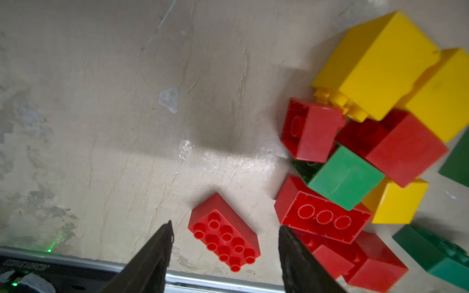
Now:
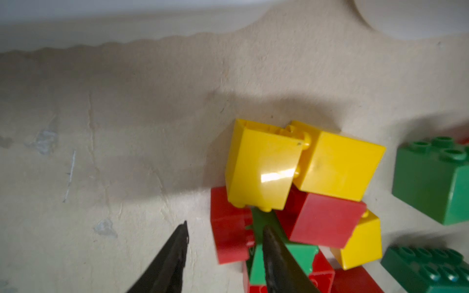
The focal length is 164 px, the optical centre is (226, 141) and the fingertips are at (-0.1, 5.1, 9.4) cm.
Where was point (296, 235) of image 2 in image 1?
[373, 155]
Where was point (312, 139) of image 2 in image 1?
[442, 56]
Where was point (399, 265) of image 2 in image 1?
[414, 240]
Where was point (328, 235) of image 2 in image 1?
[402, 167]
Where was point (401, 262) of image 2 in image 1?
[418, 237]
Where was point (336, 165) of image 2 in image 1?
[450, 94]
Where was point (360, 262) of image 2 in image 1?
[387, 221]
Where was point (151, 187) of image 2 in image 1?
[234, 70]
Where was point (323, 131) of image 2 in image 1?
[461, 49]
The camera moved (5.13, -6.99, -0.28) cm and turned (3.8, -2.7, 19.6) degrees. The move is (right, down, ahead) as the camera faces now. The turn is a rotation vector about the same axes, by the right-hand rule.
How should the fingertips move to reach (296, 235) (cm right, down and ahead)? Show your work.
In image 1: (373, 155)
Lens distortion: small
Without the rotation = (373, 155) rotated by (-3.8, 2.7, -19.6) degrees = (385, 113)
Disparity in y = 113 - 235 = -122 px
Pixels from centre = 113 - 141 = -28 px
Depth = (focal length · move down - pixels from centre · move ahead) / disparity = (164 · (-6.99) - (-28) · (-0.28)) / (-122) = (-1146.36 - 7.84) / (-122) = -1154.2 / (-122) = 9.5 cm
Right of the camera ≈ 4.1 cm
Down from the camera ≈ 5.1 cm
Offset = (right, down, depth) - fingertips = (4.1, 5.1, 9.5) - (-0.1, 5.1, 9.4) = (4.2, 0.0, 0.1) cm
If I closed now, would that point be between the fingertips? maybe
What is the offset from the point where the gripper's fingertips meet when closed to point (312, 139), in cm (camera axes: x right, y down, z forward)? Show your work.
In image 1: (442, 56)
Lens distortion: small
Without the rotation = (442, 56) rotated by (-3.8, 2.7, -19.6) degrees = (412, -4)
Disparity in y = -4 - 139 = -143 px
Pixels from centre = -4 - 141 = -145 px
Depth = (focal length · move down - pixels from centre · move ahead) / disparity = (164 · (-6.99) - (-145) · (-0.28)) / (-143) = (-1146.36 - 40.6) / (-143) = -1186.96 / (-143) = 8.3 cm
Right of the camera = (x - centre x) · depth / focal length = (312 - 226) · 8.3 / 164 = 4.4 cm
Down from the camera = (y - centre y) · depth / focal length = (139 - 141) · 8.3 / 164 = -0.1 cm
Offset = (right, down, depth) - fingertips = (4.4, -0.1, 8.3) - (-0.1, 5.1, 9.4) = (4.5, -5.2, -1.1) cm
If I closed now, would that point be between the fingertips? no
